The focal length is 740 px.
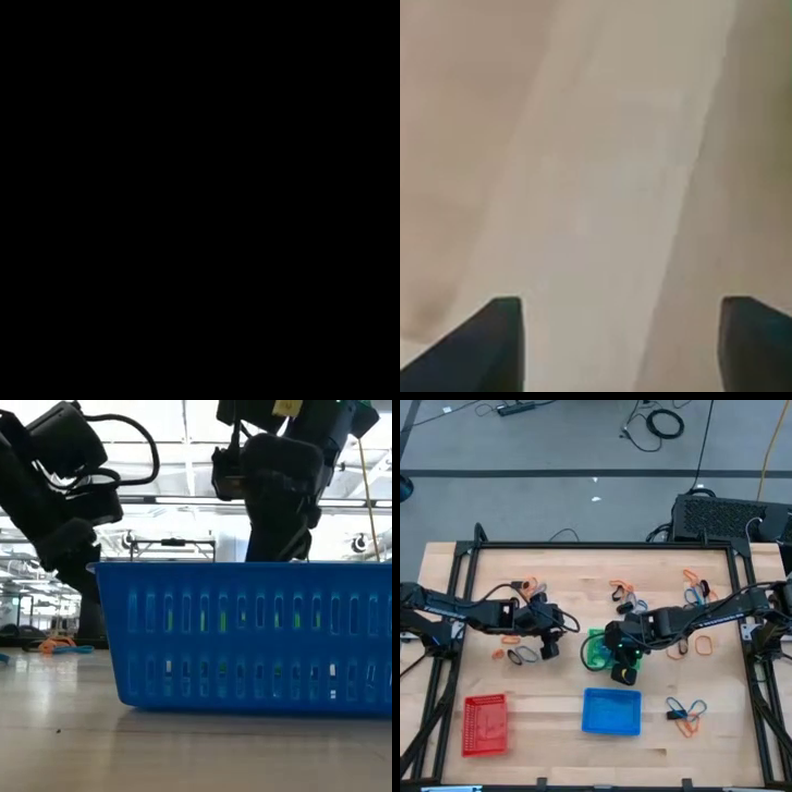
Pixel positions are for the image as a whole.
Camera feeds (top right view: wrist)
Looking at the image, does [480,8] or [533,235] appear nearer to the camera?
[533,235]

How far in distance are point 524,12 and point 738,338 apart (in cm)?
13.2

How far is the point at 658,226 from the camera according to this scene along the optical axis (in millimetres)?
179

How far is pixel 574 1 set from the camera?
0.670ft

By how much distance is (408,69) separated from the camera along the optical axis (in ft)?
0.654

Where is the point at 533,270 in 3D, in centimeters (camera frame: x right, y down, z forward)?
(-1.5, 1.8, 17.6)

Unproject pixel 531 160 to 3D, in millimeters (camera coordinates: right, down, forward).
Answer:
(-17, -9, 187)

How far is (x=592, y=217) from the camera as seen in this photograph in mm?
180

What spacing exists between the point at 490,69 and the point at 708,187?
66 millimetres

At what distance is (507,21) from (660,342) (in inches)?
3.80

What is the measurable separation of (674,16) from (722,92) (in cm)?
2.6

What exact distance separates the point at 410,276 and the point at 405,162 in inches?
1.21

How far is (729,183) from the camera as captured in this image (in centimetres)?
18.2

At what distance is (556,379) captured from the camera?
16.7cm

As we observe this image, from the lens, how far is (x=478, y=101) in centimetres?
19.5

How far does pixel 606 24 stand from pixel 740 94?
4.1cm

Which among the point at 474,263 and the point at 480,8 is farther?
the point at 480,8

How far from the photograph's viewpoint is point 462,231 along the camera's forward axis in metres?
0.181

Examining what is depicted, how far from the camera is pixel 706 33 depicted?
0.198m

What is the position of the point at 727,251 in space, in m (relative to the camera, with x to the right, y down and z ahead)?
(0.030, 0.013, 0.175)
